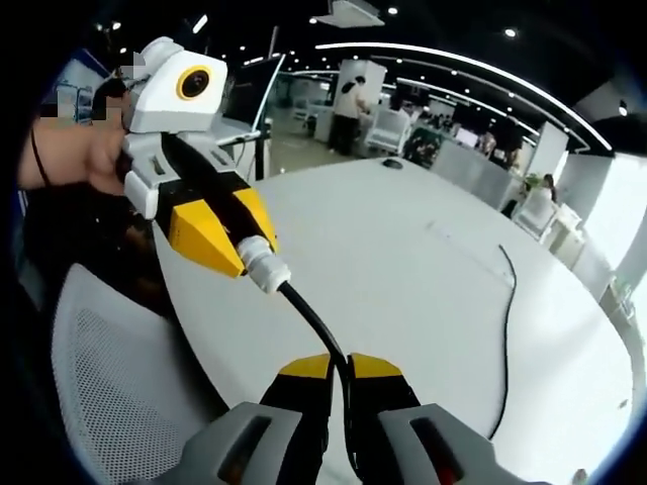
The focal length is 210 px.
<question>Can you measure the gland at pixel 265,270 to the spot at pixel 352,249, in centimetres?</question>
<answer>Roughly 32.9 cm</answer>
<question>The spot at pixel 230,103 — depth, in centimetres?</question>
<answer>Roughly 57.3 cm</answer>
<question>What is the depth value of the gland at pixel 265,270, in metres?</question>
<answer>Roughly 0.104 m</answer>
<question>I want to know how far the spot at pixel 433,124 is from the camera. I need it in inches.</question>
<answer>Roughly 116.2 in</answer>
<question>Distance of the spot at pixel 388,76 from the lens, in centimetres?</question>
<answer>Roughly 375.2 cm</answer>
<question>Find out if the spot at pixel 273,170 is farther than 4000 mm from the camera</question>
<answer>No</answer>
